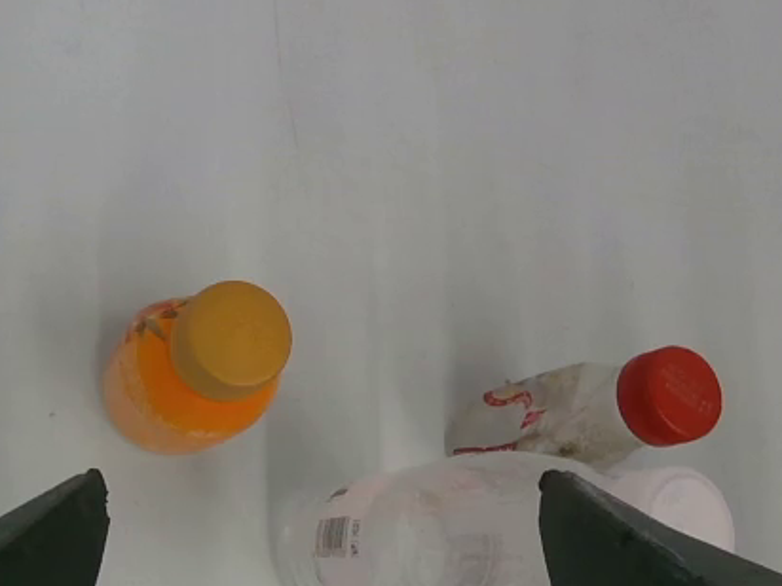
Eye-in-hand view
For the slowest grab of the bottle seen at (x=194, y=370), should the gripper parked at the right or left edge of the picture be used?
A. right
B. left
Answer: A
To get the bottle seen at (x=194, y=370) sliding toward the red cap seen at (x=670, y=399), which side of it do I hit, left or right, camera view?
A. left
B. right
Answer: A
